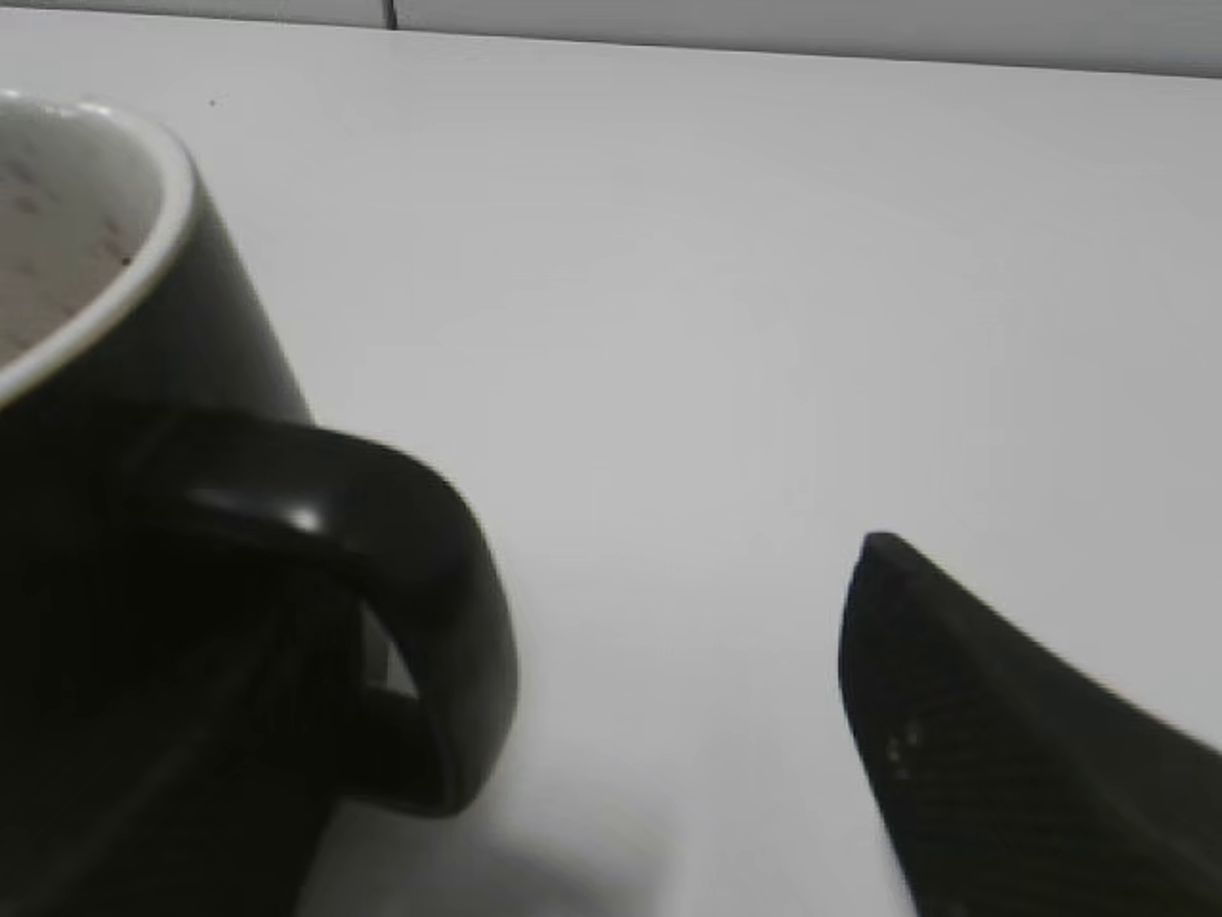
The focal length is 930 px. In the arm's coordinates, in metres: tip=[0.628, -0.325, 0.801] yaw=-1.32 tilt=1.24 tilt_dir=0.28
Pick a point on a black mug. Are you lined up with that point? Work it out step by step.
Black mug: at (201, 543)
Spot straight below the gripper: (618, 746)
Error right in the image ≈ -0.037 m
Error up in the image ≈ -0.012 m (measured in the arm's xy plane; from this camera angle, the point appears above the landing spot)
Image right, in the arm's axes = (cos(yaw), sin(yaw)) = (cos(-1.32), sin(-1.32)) = (0.248, -0.969)
Image up, in the arm's axes = (-sin(yaw), cos(yaw)) = (0.969, 0.248)
Move = error right × image right + error up × image up = -0.037 × (0.248, -0.969) + (-0.012) × (0.969, 0.248) = (-0.021, 0.033) m
Target = tip + move = (0.628, -0.325) + (-0.021, 0.033) = (0.607, -0.292) m
Distance to move = √((-0.021)² + 0.033²) = 0.039 m
Lined up (within 0.02 m)? 0.039 ≥ 0.02, so no
